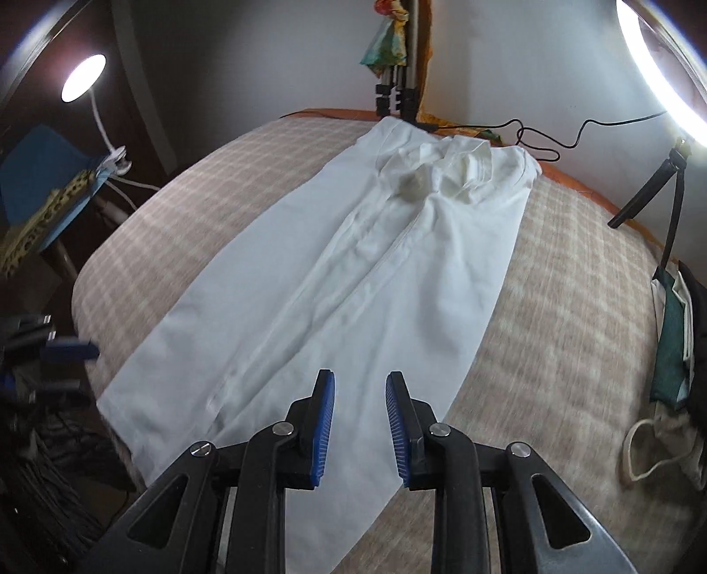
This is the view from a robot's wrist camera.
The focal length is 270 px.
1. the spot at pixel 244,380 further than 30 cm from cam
No
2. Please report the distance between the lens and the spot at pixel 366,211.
24.9 cm
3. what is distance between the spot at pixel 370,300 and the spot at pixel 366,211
10.2 cm
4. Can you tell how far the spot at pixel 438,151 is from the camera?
28.6 cm
